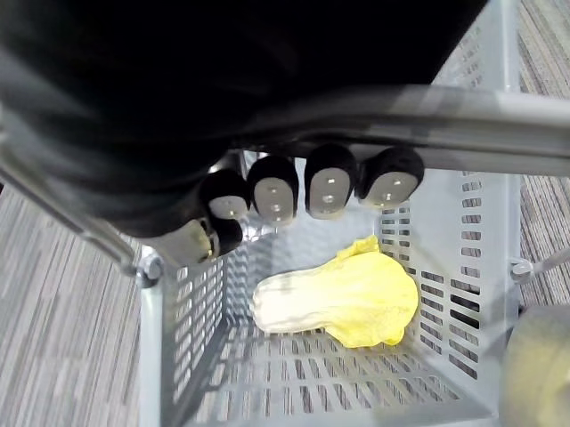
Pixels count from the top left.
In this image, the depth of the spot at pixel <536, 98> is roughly 7.3 cm.
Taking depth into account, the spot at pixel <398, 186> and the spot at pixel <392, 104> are 2.8 cm apart.
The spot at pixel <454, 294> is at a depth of 24.4 cm.
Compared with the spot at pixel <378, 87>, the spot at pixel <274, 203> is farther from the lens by 2.7 cm.
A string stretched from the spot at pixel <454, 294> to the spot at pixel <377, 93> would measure 24.3 cm.
